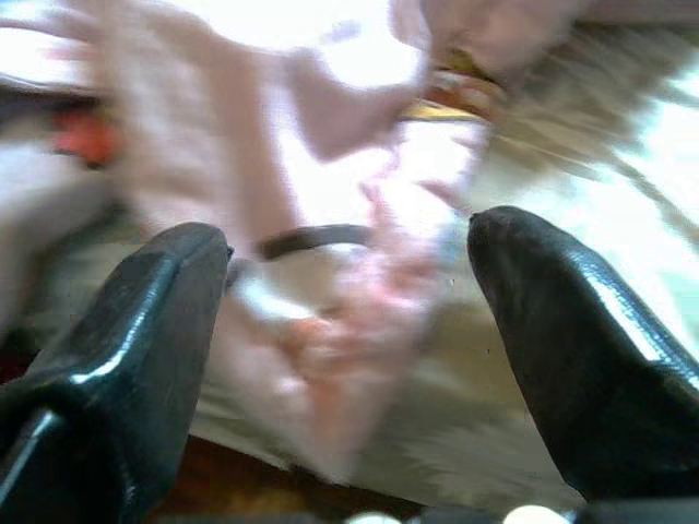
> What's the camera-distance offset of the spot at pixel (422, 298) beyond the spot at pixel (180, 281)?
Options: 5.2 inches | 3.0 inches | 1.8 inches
5.2 inches
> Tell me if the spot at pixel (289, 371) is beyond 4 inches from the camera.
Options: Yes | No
Yes
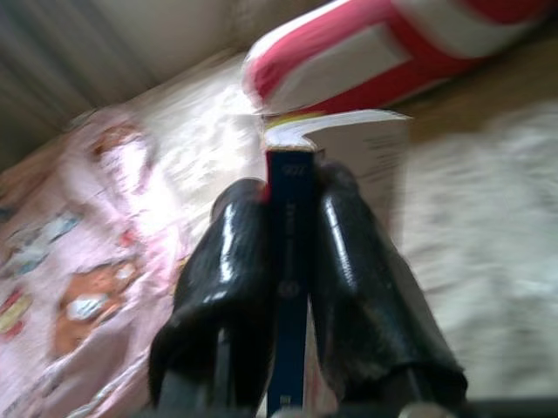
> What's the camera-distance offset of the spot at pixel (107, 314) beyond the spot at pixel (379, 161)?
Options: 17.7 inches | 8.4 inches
17.7 inches
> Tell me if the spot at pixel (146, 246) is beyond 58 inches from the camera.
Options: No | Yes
No
